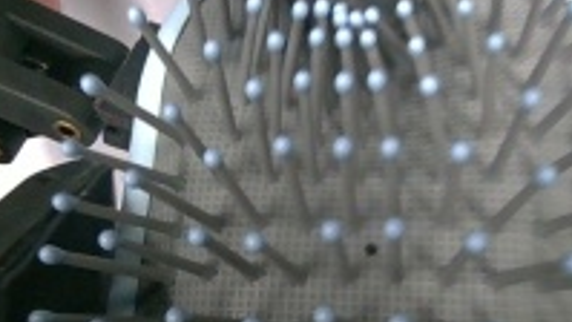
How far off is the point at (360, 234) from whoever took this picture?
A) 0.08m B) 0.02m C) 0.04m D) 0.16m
A) 0.08m
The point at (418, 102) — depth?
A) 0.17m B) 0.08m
B) 0.08m
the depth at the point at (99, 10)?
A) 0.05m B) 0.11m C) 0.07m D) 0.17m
D) 0.17m
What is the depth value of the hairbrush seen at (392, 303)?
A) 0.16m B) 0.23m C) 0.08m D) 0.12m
C) 0.08m
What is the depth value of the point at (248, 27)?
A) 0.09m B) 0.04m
A) 0.09m
